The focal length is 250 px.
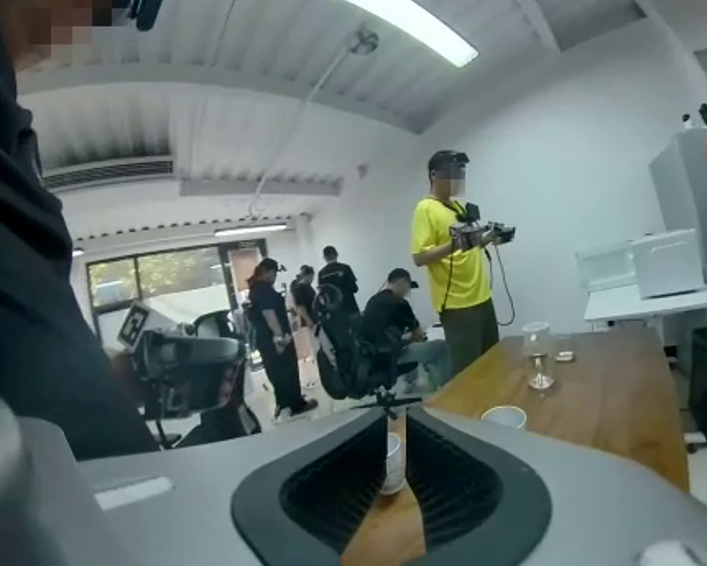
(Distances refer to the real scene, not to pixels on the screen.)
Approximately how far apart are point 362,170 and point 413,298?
2.050 m

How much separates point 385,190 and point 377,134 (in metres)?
0.734

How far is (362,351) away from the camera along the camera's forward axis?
1683 mm

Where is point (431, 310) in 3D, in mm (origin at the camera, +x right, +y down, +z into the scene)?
(935, 330, 2887)

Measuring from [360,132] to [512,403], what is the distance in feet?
10.154

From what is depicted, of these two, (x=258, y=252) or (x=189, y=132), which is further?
(x=258, y=252)

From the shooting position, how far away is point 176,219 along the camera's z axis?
3869 millimetres

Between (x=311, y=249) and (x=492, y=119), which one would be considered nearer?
(x=492, y=119)

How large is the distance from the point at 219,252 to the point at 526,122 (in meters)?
5.232

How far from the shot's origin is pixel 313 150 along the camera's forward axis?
9.774 feet

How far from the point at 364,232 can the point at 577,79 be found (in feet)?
10.399

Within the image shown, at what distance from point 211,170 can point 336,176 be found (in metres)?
1.843

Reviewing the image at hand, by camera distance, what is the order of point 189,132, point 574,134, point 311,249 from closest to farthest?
point 574,134, point 189,132, point 311,249

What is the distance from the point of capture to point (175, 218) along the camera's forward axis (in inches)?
149.60

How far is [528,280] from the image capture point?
186.0cm

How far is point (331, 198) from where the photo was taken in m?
4.121

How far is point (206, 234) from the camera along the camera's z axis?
173.35 inches

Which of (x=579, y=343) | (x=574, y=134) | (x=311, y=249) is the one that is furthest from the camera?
(x=311, y=249)

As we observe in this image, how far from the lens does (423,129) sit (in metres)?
2.535

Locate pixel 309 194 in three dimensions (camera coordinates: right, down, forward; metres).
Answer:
(-0.702, -1.370, 3.822)

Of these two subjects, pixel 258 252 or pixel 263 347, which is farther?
pixel 258 252

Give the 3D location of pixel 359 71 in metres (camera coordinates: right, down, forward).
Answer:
(-0.016, -1.820, 1.787)

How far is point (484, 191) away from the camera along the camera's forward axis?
2085 millimetres
